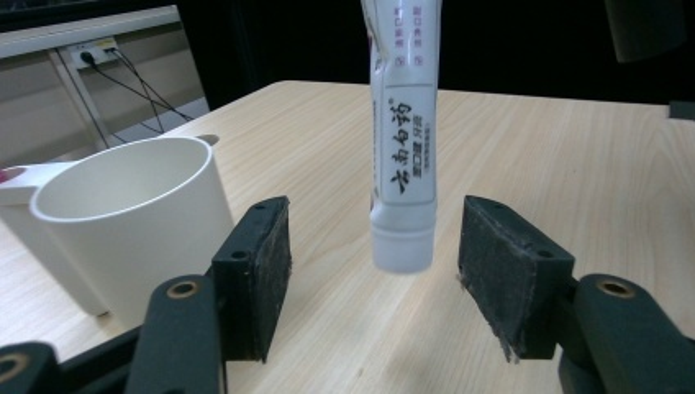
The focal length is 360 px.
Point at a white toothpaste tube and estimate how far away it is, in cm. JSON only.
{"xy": [402, 20], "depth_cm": 12.2}
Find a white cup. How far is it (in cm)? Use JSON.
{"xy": [112, 197], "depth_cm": 18.9}
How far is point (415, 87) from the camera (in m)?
0.124
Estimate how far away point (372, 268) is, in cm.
22.9
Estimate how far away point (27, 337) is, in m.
0.215
